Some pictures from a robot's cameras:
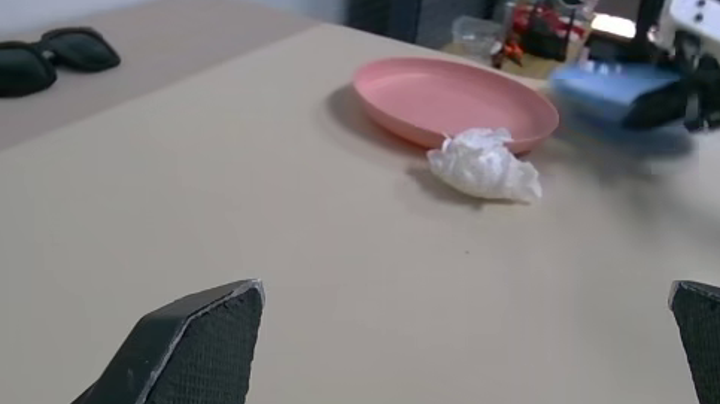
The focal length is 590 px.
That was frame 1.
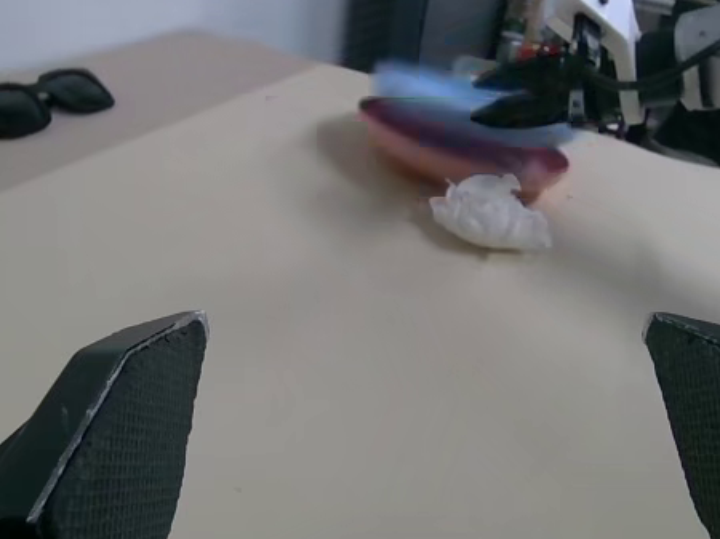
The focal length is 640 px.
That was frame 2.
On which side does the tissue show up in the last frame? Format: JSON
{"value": "right"}
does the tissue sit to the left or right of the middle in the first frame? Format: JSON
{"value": "right"}
